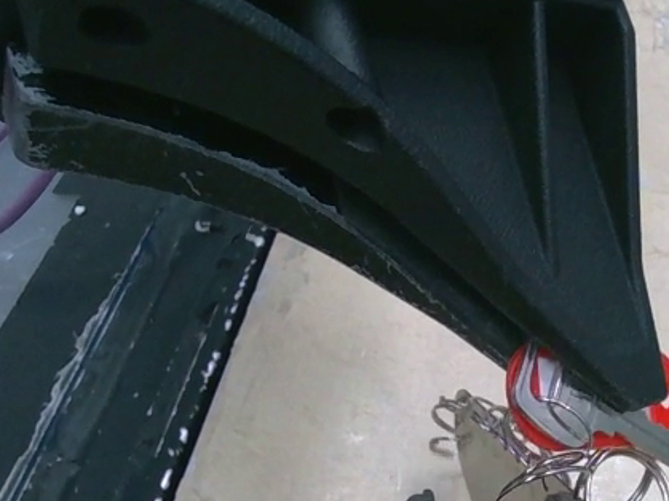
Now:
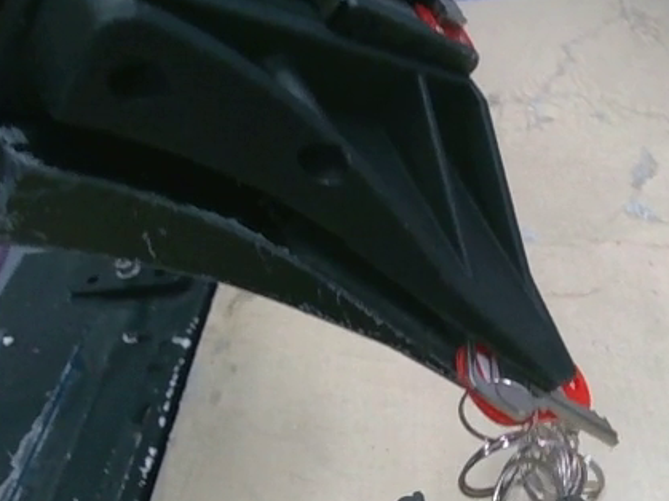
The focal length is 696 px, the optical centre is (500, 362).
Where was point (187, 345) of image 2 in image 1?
[260, 244]
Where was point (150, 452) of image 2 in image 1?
[214, 356]
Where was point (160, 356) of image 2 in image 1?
[232, 252]
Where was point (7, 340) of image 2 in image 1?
[78, 209]
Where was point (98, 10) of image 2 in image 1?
moved
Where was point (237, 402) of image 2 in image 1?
[306, 316]
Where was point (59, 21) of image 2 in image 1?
moved
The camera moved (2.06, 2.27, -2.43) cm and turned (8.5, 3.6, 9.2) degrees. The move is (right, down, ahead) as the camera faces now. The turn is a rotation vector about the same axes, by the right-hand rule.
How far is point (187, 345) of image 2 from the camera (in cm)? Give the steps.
Same point in image 1: (260, 244)
Lens distortion: small
Without the rotation = (260, 244) rotated by (-8.5, -3.6, -9.2) degrees = (205, 390)
Disparity in y = 390 - 345 = 45 px
Pixels from centre = 390 - 362 = 28 px
Depth = (focal length × move down - pixels from centre × move ahead) / disparity = (696 × 2.27 - 28 × (-2.43)) / 45 = (1579.92 - (-68.04)) / 45 = 1647.96 / 45 = 36.6 cm
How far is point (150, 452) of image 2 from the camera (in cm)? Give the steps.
Same point in image 1: (214, 356)
Lens distortion: small
Without the rotation = (214, 356) rotated by (-8.5, -3.6, -9.2) degrees = (168, 513)
Disparity in y = 513 - 452 = 61 px
Pixels from centre = 513 - 362 = 151 px
Depth = (focal length × move down - pixels from centre × move ahead) / disparity = (696 × 2.27 - 151 × (-2.43)) / 61 = (1579.92 - (-366.93)) / 61 = 1946.85 / 61 = 31.9 cm
